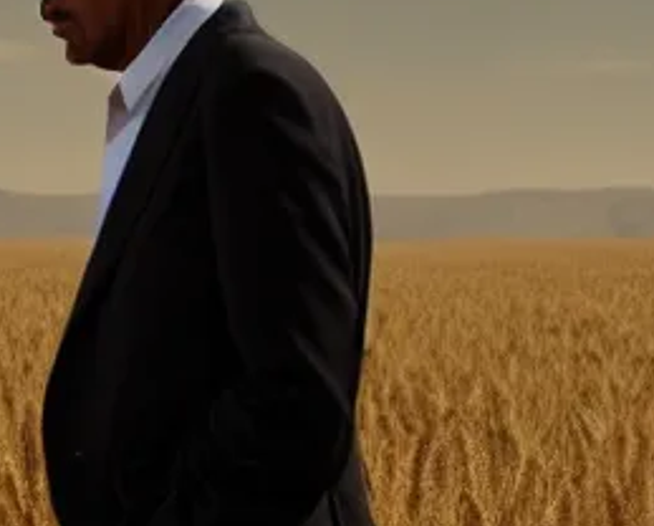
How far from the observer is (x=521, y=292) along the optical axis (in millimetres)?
24200

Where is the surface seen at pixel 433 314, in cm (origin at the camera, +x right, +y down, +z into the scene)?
(93, 45, 1660)

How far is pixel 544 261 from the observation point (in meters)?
50.1

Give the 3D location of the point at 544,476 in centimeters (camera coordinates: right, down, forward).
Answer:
(54, 53, 472)

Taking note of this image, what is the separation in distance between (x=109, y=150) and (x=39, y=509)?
2.25 meters

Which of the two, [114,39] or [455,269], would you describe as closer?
[114,39]

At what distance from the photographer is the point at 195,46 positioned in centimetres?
203

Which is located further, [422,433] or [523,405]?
[523,405]

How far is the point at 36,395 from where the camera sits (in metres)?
8.32

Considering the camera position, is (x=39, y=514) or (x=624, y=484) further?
(x=624, y=484)

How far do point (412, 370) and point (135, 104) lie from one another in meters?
7.67

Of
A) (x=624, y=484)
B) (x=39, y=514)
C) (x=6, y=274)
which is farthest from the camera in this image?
(x=6, y=274)

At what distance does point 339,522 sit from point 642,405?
5.62m

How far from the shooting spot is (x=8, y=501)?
177 inches

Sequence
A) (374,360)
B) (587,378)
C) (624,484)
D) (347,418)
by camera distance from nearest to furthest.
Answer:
(347,418), (624,484), (587,378), (374,360)

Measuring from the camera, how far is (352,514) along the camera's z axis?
2.10m

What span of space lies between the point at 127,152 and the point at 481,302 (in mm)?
18222

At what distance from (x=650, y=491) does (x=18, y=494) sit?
1510 mm

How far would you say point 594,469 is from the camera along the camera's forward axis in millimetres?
4953

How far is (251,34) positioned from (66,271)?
39342 millimetres

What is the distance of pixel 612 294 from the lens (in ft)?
71.0

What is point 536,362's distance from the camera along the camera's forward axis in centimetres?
1039

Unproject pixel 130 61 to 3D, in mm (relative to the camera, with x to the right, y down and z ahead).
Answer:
(-222, -226, 2114)
